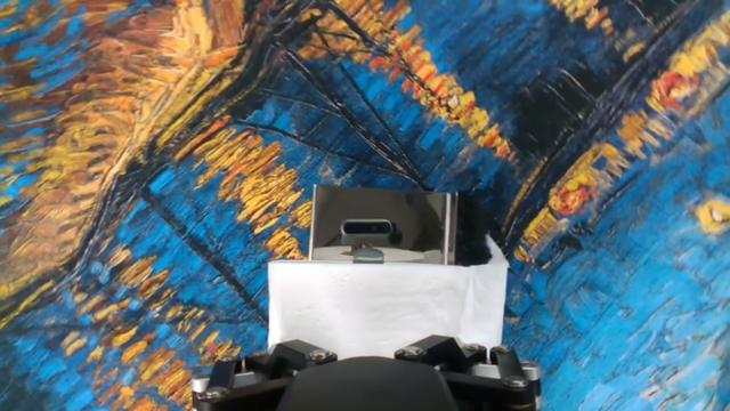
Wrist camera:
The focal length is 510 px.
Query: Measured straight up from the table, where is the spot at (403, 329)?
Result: 14.1 cm
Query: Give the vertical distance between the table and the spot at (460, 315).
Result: 13.8 cm
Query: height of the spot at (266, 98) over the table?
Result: 0.0 cm
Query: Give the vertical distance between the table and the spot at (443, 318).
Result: 13.9 cm
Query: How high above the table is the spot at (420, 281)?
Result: 14.0 cm
